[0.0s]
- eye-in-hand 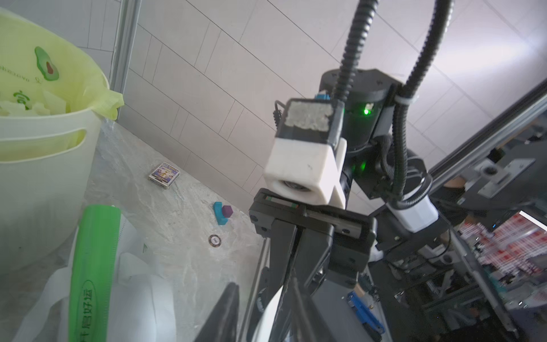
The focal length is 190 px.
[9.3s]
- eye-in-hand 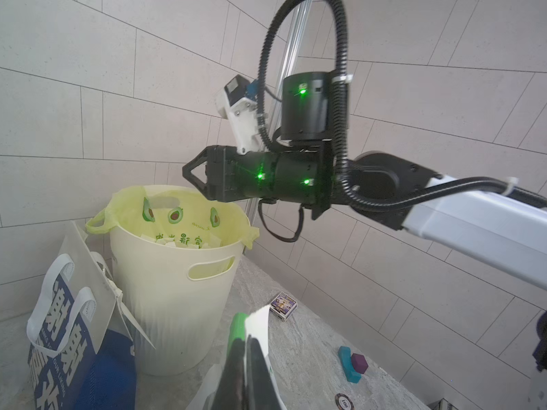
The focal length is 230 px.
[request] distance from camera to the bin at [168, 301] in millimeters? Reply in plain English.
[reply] Along the camera's viewing axis, the bin at [168, 301] is 341 millimetres out.
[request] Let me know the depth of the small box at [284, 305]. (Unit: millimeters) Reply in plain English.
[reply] By my estimate, the small box at [284, 305] is 692 millimetres from the camera.
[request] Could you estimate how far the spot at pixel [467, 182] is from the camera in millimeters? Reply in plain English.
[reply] The distance from the camera to the spot at pixel [467, 182] is 221 millimetres.
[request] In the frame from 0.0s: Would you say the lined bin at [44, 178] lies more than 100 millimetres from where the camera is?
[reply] yes
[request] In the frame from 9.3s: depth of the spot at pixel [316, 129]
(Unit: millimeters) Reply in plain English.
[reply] The spot at pixel [316, 129] has a depth from the camera of 238 millimetres.
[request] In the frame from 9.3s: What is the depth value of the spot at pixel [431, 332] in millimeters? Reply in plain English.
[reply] The distance from the camera to the spot at pixel [431, 332] comes out to 609 millimetres.
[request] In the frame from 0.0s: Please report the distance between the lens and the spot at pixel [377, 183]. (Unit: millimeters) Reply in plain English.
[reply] The spot at pixel [377, 183] sits 225 millimetres from the camera.
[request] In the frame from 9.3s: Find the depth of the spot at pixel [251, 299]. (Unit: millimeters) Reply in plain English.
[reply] Looking through the camera, the spot at pixel [251, 299] is about 687 millimetres away.
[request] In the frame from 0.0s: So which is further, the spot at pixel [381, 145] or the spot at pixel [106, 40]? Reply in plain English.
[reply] Of the pair the spot at pixel [381, 145] and the spot at pixel [106, 40], the one farther out is the spot at pixel [106, 40].
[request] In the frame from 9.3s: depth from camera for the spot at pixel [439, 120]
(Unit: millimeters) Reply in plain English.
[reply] Seen from the camera, the spot at pixel [439, 120] lies at a depth of 573 millimetres.
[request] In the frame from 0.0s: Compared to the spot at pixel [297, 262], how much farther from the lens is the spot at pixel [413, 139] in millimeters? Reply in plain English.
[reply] From the camera, the spot at pixel [413, 139] is more distant than the spot at pixel [297, 262] by 424 millimetres.
